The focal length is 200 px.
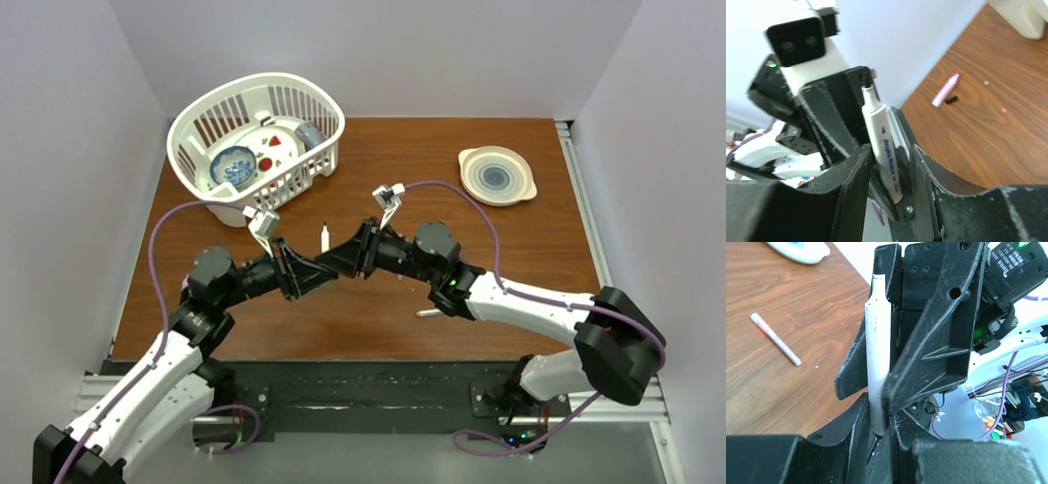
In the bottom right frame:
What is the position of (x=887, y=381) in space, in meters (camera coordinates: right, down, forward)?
(-0.002, 0.009, 0.111)

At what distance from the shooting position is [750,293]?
1.222ft

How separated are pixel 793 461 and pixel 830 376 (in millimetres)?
392

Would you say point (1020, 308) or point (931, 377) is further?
point (1020, 308)

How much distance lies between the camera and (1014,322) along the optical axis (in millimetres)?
260

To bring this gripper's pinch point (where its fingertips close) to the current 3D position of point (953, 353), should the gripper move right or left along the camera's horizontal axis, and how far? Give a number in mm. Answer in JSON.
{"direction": "right", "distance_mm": 50}

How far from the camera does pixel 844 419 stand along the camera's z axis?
0.303 feet

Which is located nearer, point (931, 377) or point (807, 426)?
point (931, 377)

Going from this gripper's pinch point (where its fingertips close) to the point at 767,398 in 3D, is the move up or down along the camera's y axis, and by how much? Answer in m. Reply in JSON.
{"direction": "down", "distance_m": 0.029}

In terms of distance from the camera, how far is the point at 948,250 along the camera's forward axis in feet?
0.404

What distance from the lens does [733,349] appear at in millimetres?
306

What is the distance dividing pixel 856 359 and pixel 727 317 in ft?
1.076

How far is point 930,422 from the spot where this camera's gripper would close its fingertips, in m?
0.453

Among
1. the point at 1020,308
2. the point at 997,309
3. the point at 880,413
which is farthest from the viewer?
the point at 1020,308

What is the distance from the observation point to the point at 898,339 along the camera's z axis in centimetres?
17.1

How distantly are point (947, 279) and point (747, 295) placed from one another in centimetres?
40.1

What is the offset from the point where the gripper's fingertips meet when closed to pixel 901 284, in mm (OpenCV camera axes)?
(18, -92, 16)

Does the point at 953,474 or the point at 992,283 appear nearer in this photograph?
the point at 953,474

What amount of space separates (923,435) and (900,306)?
12.0cm

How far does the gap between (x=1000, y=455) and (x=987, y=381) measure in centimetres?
86.1

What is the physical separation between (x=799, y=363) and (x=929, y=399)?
396 millimetres

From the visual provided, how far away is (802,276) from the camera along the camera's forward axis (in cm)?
49.6

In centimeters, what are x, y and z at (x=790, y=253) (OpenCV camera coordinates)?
(-24.6, -27.4, 47.8)

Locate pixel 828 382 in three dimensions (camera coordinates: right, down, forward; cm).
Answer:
(-12.6, 3.6, 39.7)

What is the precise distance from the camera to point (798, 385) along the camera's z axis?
1.155 ft

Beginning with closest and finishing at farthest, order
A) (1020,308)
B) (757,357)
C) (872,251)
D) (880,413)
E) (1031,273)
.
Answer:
(880,413) < (1031,273) < (1020,308) < (757,357) < (872,251)

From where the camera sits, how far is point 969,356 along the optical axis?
140mm
